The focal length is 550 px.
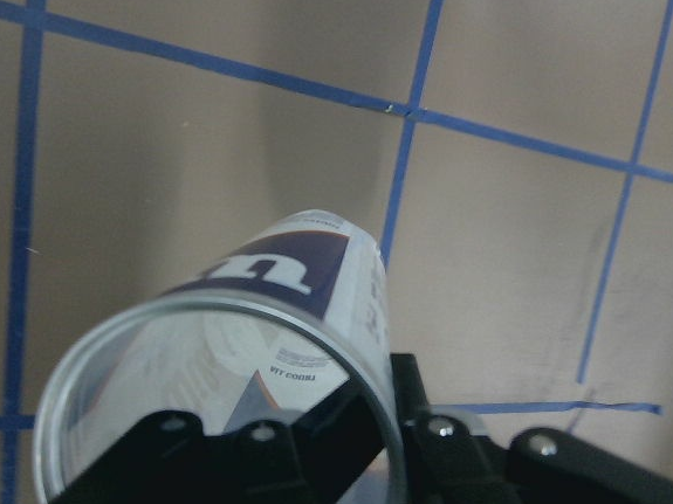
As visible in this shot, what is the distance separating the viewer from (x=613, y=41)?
46.6cm

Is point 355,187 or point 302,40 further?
point 355,187

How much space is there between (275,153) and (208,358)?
0.199 m

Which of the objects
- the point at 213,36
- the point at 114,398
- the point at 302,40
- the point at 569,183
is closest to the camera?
the point at 114,398

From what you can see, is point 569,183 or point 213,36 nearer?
point 213,36

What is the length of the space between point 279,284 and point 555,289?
1.365 ft

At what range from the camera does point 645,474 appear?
3.73 inches

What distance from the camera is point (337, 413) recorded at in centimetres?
12.3

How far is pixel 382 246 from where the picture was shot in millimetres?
419

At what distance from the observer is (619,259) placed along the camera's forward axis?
1.725ft

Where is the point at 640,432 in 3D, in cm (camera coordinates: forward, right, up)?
(59.7, 33.5, -19.9)

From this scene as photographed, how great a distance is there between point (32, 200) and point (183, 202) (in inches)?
3.36

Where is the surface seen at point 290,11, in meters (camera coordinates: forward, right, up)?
(0.354, -0.029, 0.156)

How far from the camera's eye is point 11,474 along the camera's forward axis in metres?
0.349

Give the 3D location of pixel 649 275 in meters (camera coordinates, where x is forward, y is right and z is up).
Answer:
(0.547, 0.315, -0.024)

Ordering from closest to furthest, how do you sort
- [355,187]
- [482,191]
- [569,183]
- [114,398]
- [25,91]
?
[114,398], [25,91], [355,187], [482,191], [569,183]

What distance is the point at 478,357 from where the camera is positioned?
0.481 m

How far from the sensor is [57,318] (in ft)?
1.117

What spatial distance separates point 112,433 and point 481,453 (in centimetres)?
12.2

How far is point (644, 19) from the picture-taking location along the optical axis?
1.554 ft

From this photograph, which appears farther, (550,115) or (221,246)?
(550,115)

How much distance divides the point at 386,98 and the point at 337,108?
0.039 m

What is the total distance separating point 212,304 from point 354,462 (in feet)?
0.163
